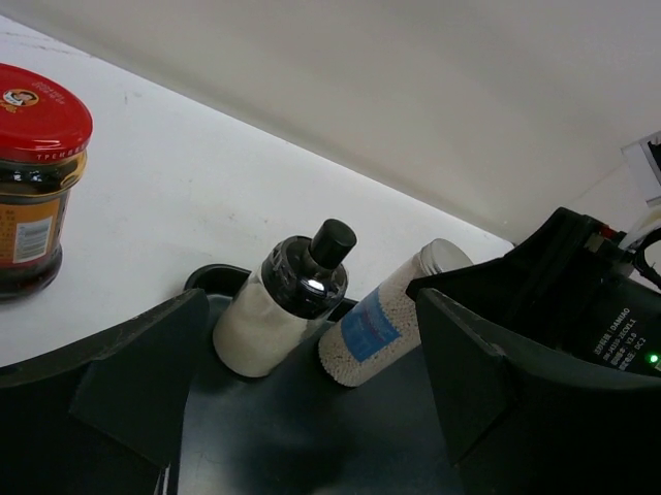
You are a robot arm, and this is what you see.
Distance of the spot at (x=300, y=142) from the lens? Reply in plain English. The depth is 26.1in.
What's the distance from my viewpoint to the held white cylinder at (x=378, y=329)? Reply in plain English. About 12.2in.
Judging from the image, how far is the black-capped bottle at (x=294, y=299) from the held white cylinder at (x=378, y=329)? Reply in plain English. About 3.3in.
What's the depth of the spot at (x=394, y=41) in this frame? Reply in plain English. That's 22.0in.
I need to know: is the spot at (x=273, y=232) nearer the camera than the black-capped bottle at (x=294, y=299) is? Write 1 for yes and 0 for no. 0
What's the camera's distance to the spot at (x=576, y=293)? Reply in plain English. Depth: 8.5in.
